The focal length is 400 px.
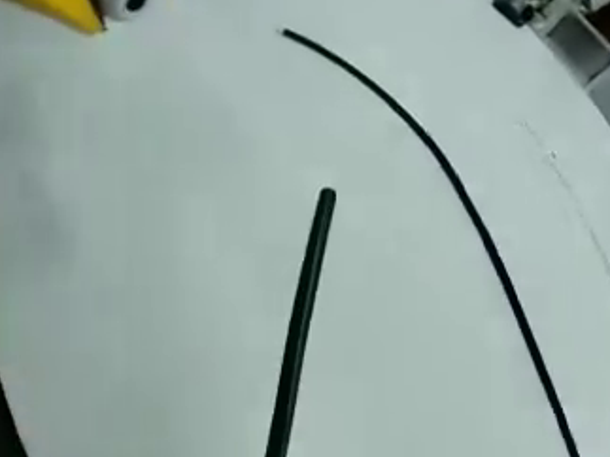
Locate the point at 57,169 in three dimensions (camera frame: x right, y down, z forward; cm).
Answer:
(-14.0, -4.2, 19.9)

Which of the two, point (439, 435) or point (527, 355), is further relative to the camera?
point (527, 355)

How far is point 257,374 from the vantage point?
0.180m

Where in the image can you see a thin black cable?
(297, 335)

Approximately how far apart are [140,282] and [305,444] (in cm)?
11.4

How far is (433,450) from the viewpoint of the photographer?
0.625 feet

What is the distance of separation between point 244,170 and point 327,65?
15.8 centimetres

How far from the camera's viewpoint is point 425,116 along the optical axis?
1.158 feet

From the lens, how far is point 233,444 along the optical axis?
0.158 m

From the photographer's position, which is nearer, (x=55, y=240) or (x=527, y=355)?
(x=55, y=240)

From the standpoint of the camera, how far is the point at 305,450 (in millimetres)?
168

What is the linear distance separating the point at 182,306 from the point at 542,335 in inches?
10.66

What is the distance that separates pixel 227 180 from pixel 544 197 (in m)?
0.338

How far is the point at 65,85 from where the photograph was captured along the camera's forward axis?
0.762ft

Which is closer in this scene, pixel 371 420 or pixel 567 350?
pixel 371 420

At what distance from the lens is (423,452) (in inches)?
7.41

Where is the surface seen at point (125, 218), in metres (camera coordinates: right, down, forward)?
(-0.095, -0.009, 0.198)

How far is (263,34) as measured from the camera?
0.332 m
